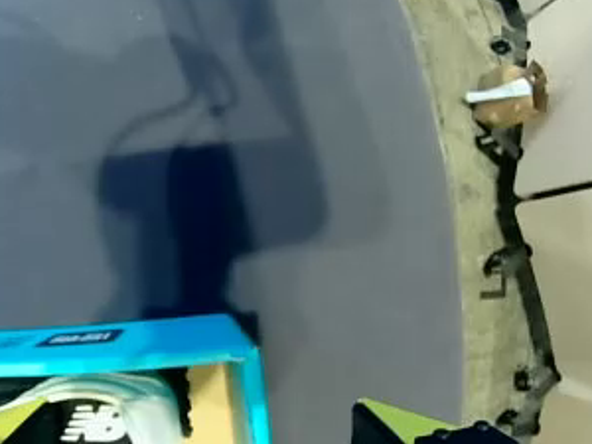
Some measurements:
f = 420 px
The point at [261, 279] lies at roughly 35.4 centimeters from the camera.
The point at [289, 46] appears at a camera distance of 38.6 centimeters.
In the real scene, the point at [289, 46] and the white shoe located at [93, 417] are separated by 37.2 centimeters, point to point.
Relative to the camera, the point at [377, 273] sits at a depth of 38.1 centimeters.
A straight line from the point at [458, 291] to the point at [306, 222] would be 17.7 centimeters long.
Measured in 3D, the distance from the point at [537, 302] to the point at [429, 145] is 132.7 centimeters.
